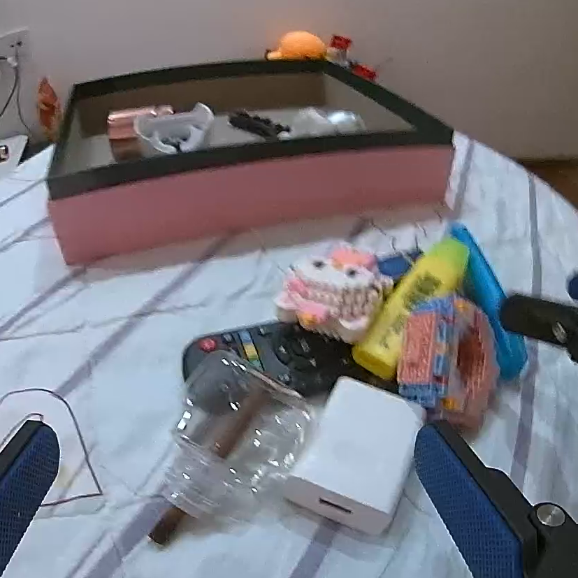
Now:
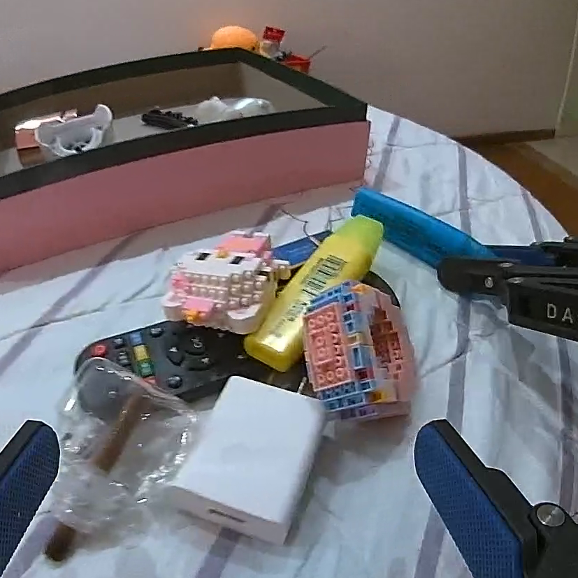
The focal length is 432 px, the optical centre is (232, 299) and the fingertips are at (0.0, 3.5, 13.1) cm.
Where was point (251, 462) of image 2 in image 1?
[359, 458]
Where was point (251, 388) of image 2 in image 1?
[360, 391]
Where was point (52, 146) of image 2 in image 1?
[150, 139]
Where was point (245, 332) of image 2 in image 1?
[352, 340]
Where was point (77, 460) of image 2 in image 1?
[194, 446]
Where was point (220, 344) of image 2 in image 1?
[324, 348]
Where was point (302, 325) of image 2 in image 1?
[404, 336]
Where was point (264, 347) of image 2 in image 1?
[370, 355]
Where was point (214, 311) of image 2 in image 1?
[328, 318]
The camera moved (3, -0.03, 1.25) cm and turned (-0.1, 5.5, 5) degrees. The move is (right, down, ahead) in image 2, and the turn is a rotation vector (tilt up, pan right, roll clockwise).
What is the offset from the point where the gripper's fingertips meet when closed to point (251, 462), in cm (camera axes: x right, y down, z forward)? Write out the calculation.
Match in image 1: (359, 458)
Lens distortion: too large to triangulate
Depth ≈ 12.7 cm
Right of the camera ≈ 0.6 cm
Down from the camera ≈ 5.0 cm
From the fingertips = (right, down, depth) - fingertips = (0.6, 5.0, 12.7) - (0.0, 3.5, 13.1) = (0.6, 1.5, -0.4) cm
Would closing now pinch that exact spot? maybe
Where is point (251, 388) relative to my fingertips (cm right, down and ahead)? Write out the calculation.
Match in image 1: (360, 391)
Lens distortion: too large to triangulate
Depth ≈ 14.8 cm
Right of the camera = (x - centre x) * depth / focal length = (251 - 232) * 14.8 / 432 = 0.7 cm
Down from the camera = (y - centre y) * depth / focal length = (388 - 299) * 14.8 / 432 = 3.0 cm
From the fingertips = (right, down, depth) - fingertips = (0.7, 3.0, 14.8) - (0.0, 3.5, 13.1) = (0.7, -0.5, 1.7) cm
Would closing now pinch that exact spot? no
